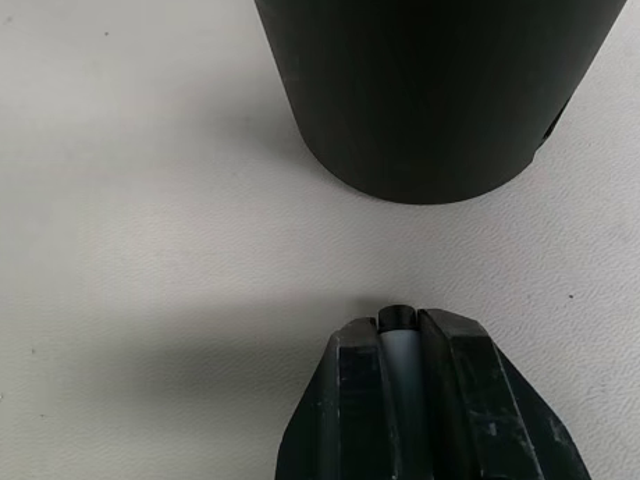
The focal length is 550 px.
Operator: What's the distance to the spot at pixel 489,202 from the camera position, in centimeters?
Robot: 11.6 centimeters
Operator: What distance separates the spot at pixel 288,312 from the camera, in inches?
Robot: 4.3 inches
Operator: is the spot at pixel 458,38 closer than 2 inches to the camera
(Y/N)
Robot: N
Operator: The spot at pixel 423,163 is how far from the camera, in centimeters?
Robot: 10.5 centimeters
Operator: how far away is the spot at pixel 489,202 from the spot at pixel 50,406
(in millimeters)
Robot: 97 millimeters
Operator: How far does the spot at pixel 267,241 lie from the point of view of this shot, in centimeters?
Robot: 11.6 centimeters
